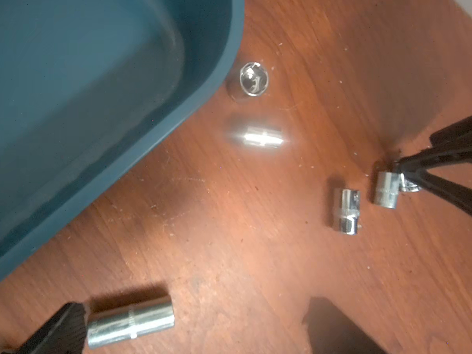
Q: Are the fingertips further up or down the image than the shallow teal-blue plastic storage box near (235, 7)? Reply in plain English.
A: The fingertips are further down in the image.
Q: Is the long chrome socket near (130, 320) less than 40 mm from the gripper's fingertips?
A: no
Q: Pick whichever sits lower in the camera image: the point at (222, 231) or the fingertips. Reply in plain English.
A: The fingertips are lower in the camera image.
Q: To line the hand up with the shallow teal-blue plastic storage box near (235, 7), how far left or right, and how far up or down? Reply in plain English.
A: Needs 14 mm to the right and 90 mm up to point at the shallow teal-blue plastic storage box near (235, 7).
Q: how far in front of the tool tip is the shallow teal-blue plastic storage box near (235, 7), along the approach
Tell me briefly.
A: Estimated 58 mm.
